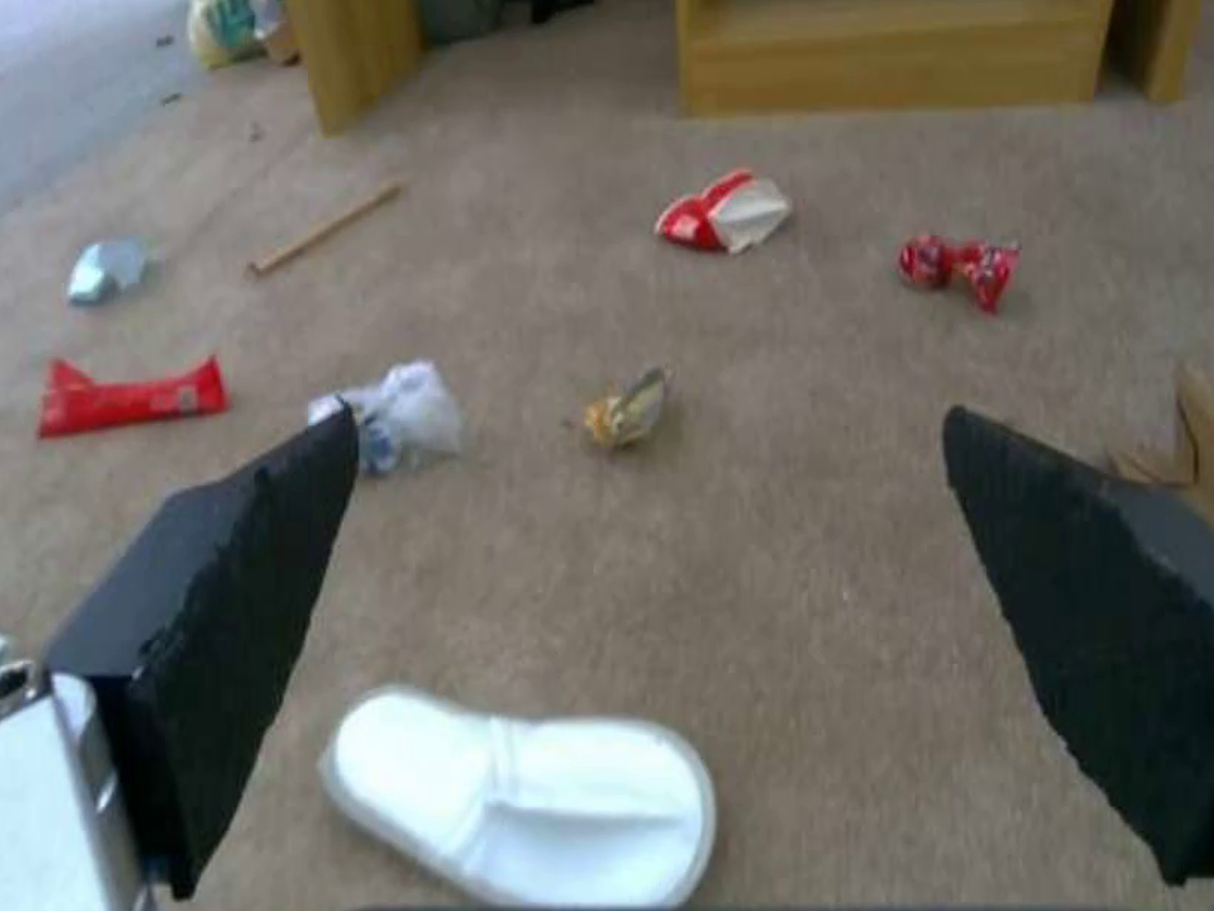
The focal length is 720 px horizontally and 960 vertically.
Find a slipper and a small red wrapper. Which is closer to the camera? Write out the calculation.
Slipper: pixel (580, 812), depth ≈ 44.6 cm
Small red wrapper: pixel (81, 405), depth ≈ 82.8 cm
Comparison: 44.6 < 82.8
Answer: slipper
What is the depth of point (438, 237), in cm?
102.0
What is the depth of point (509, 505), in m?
0.66
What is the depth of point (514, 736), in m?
0.48
